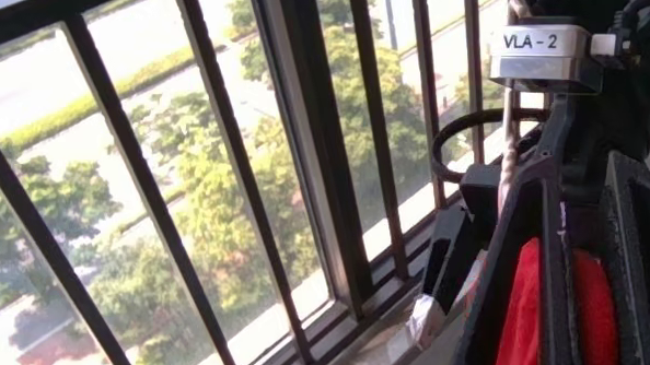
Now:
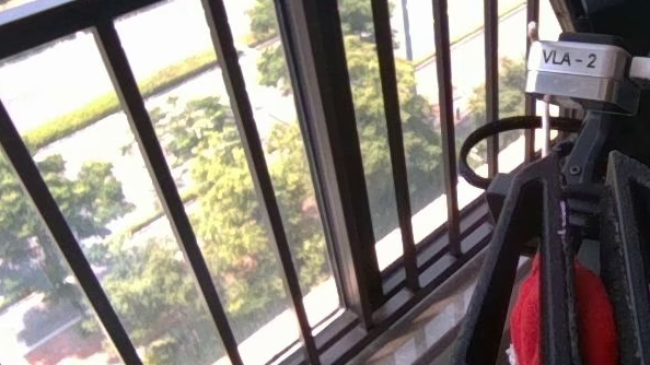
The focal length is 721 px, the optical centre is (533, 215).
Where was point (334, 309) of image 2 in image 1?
[323, 301]
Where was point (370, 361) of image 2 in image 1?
[362, 351]
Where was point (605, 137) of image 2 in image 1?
[573, 118]
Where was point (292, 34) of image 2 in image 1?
[269, 25]
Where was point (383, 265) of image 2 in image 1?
[371, 255]
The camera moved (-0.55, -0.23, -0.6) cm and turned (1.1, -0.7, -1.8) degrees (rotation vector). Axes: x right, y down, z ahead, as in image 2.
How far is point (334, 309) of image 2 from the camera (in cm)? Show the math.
In image 1: (323, 301)
Lens distortion: small
Without the rotation = (323, 301) rotated by (-1.1, 0.7, 1.8) degrees = (329, 308)
Disparity in x = 329 - 334 = -5 px, too small to triangulate
Estimated depth ≈ 134.3 cm
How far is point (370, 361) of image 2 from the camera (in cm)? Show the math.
In image 1: (362, 351)
Lens distortion: small
Without the rotation = (362, 351) rotated by (-1.1, 0.7, 1.8) degrees = (366, 360)
Disparity in x = 366 - 370 = -4 px, too small to triangulate
Estimated depth ≈ 136.3 cm
